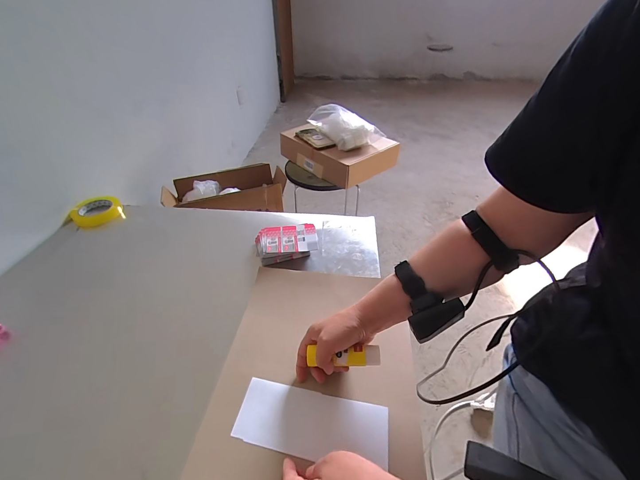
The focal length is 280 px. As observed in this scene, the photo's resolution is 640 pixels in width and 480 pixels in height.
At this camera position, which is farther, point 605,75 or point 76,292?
point 76,292

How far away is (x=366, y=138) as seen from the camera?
0.94 meters

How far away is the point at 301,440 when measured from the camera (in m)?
0.38

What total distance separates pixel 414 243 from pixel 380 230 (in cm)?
18.0

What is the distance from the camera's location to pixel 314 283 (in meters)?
0.57

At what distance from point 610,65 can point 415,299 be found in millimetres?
283

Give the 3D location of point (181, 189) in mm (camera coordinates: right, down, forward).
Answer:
(-519, -191, 1058)

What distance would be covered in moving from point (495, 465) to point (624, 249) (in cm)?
24.6

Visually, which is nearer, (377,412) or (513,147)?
(513,147)

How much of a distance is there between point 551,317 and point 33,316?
0.82 meters

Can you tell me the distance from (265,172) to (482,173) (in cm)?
135.5

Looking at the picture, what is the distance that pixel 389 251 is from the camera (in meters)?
1.29

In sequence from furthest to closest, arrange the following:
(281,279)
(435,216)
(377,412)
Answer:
1. (435,216)
2. (281,279)
3. (377,412)

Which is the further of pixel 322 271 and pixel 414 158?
pixel 414 158

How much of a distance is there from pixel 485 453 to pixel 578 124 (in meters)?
0.31

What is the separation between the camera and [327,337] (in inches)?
14.83

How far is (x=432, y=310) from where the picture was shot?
0.35 meters

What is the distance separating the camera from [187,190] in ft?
3.50

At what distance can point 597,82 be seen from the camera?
23.8cm

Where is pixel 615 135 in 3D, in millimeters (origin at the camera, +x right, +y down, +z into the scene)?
(274, -97, 260)

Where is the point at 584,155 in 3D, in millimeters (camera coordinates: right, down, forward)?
(262, -84, 279)

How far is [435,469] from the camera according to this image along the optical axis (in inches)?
27.87

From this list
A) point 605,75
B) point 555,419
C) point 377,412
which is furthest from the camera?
point 377,412
